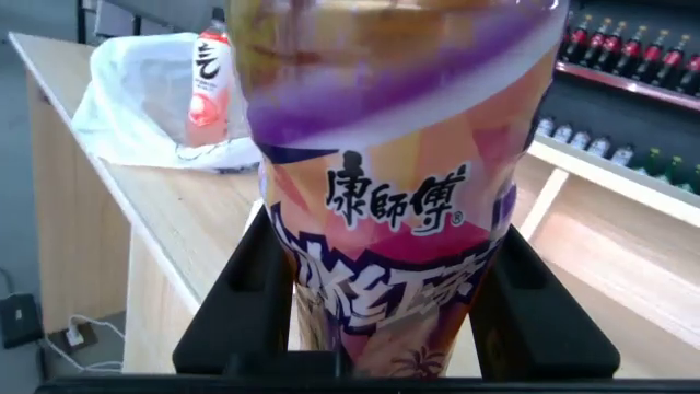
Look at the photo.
Point (271, 250) appears at a camera distance of 9.3 centimeters.
As for point (455, 369) and point (310, 245), the farther away is point (455, 369).
Depth-wise, of point (416, 222) and point (195, 109), the nearer is point (416, 222).
As the crow flies, point (195, 109) to point (271, 250) is 52.5 centimeters.
Given point (124, 83) and point (149, 278), the farther one from the lens is point (124, 83).
The real-world distance between point (416, 222) and point (455, 369) is approximately 30.6 centimeters.
A string stretched from point (149, 278) to point (310, 245) would measure 35.8 centimeters.
